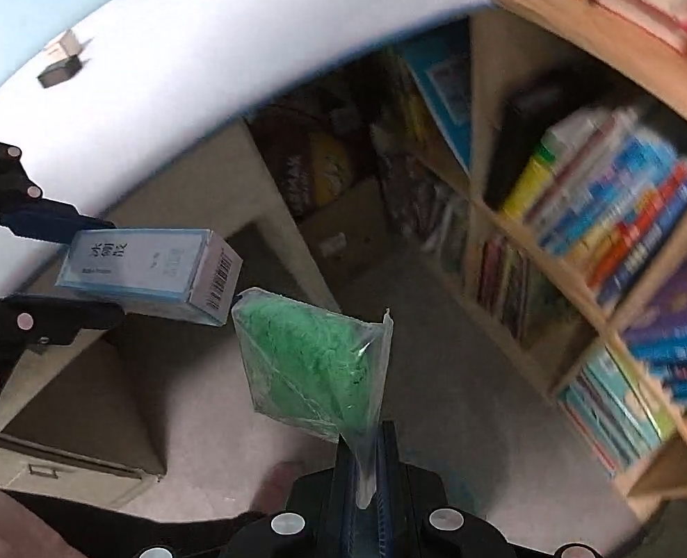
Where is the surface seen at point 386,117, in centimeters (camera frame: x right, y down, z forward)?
(7.8, -30.9, 76.8)

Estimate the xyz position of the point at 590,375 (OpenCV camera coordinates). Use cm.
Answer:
(43.3, 15.9, 64.5)

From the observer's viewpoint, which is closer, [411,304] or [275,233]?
[275,233]

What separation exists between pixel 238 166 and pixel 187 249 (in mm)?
281

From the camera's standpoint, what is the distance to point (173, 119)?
0.29 m

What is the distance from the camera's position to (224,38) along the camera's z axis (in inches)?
13.68

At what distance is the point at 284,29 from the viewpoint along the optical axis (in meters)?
0.33

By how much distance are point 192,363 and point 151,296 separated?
3.196 ft

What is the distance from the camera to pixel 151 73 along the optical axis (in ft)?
1.14

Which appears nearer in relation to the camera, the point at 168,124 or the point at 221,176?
the point at 168,124

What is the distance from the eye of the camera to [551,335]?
0.88 m

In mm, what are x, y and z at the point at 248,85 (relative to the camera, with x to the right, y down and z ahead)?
(-71, -145, 290)

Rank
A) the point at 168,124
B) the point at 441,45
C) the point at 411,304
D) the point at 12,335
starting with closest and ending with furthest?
1. the point at 12,335
2. the point at 168,124
3. the point at 441,45
4. the point at 411,304

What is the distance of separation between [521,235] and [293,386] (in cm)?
58.2

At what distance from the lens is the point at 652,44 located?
274 mm

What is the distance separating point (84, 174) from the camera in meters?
0.29

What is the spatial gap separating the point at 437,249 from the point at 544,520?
0.65 m

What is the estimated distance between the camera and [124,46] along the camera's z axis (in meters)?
0.42

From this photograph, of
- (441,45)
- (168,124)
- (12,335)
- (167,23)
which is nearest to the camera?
(12,335)

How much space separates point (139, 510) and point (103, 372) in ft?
1.19

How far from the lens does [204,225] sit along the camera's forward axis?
17.05 inches

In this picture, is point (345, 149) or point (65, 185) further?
point (345, 149)

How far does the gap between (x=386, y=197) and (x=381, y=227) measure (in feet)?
0.24
